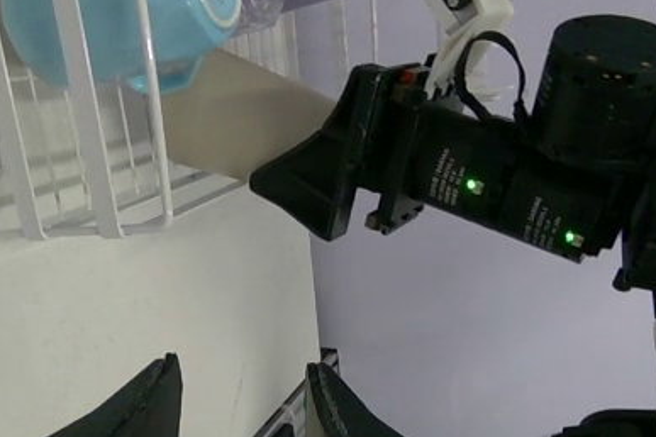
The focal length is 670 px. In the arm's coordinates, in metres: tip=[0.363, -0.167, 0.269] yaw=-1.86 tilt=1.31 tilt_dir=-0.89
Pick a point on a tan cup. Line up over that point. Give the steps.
Tan cup: pixel (253, 122)
Going straight down, the gripper lands: left of the picture
Gap right in the picture ~ 0.251 m
Gap up in the picture ~ 0.145 m
Picture right, in the arm's axes = (cos(yaw), sin(yaw)) = (cos(-1.86), sin(-1.86)) = (-0.285, -0.958)
Picture up, in the arm's axes = (-sin(yaw), cos(yaw)) = (0.958, -0.285)
Move = gap right * picture right + gap up * picture up = 0.251 * (-0.285, -0.958) + 0.145 * (0.958, -0.285) = (0.067, -0.282) m
Goal = tip + move = (0.363, -0.167) + (0.067, -0.282) = (0.430, -0.449) m
Distance to move = sqrt(0.067**2 + (-0.282)**2) = 0.290 m
Lined up before the move (within 0.02 m)? 0.290 >= 0.02, so no
